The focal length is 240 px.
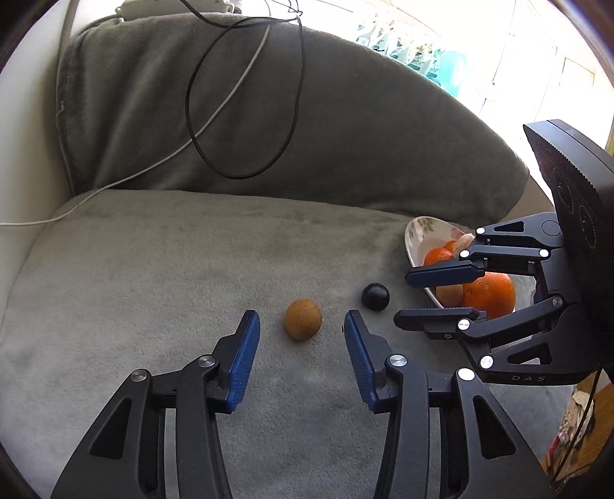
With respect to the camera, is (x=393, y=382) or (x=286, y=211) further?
(x=286, y=211)

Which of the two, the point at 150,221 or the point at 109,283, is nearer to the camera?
the point at 109,283

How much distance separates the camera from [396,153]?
0.877 feet

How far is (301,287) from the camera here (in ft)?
0.603

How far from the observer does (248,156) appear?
0.771 ft

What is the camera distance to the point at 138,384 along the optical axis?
57 mm

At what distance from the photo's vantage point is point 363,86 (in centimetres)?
19.6

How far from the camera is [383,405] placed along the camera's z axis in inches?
2.54

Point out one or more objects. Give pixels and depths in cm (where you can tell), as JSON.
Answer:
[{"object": "grey sofa backrest", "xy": [344, 114], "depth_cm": 21.9}, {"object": "white cable", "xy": [162, 161]}, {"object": "small brown round fruit", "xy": [302, 319], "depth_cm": 14.7}, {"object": "black cable", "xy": [297, 96]}, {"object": "small black fruit", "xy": [376, 296], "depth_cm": 17.8}]

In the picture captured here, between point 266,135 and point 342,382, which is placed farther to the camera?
point 266,135

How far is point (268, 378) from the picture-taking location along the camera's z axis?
12.9 cm

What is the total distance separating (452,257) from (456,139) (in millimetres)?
198

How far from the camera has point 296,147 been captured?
0.786 ft

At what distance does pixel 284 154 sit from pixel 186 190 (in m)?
0.119

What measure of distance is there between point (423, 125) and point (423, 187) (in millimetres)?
107

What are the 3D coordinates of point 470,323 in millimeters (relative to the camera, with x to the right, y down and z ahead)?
(93, 38, 102)

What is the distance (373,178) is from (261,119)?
165 millimetres

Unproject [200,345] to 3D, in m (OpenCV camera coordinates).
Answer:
(-0.063, 0.057, 0.130)
